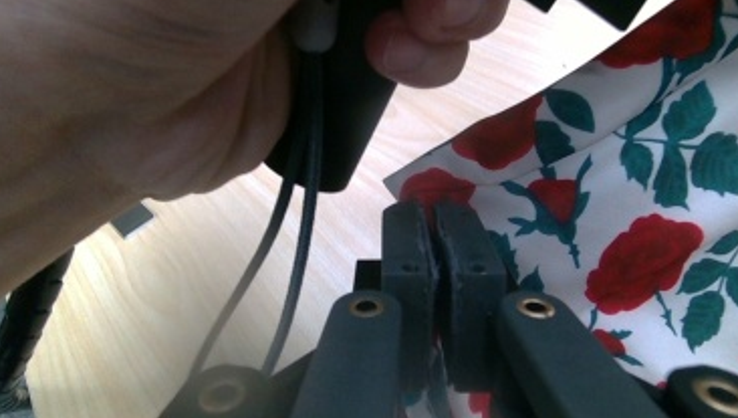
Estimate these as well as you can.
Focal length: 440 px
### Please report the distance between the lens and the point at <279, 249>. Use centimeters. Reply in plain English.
The point at <279, 249> lies at roughly 24.1 cm from the camera.

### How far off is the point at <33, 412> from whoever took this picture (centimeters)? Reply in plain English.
The point at <33, 412> sits 19.6 cm from the camera.

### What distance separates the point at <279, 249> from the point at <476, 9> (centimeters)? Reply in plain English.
Measured in 3D, the distance from the point at <279, 249> to the point at <476, 9> is 17.7 cm.

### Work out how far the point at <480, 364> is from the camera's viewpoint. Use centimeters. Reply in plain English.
The point at <480, 364> appears at a camera distance of 7.7 cm.

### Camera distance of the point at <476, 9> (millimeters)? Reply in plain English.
In this image, the depth of the point at <476, 9> is roughly 93 mm.

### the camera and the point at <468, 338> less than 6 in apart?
Yes.

